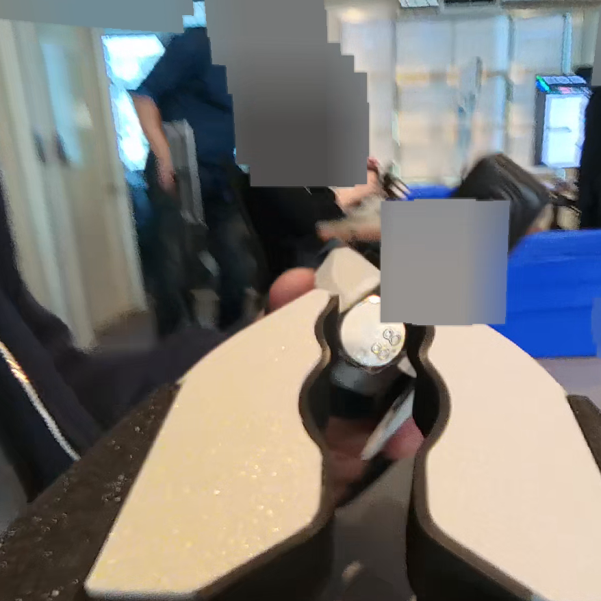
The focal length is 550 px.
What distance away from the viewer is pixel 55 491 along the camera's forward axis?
3.08 inches

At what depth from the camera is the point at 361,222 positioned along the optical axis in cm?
203.2

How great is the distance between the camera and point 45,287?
3.211 metres

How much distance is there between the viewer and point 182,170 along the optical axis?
1912 millimetres

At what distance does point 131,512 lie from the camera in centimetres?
7.4

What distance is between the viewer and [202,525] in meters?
0.072

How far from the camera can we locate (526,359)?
0.325ft

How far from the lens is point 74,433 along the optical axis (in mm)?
306

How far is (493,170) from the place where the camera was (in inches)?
10.62
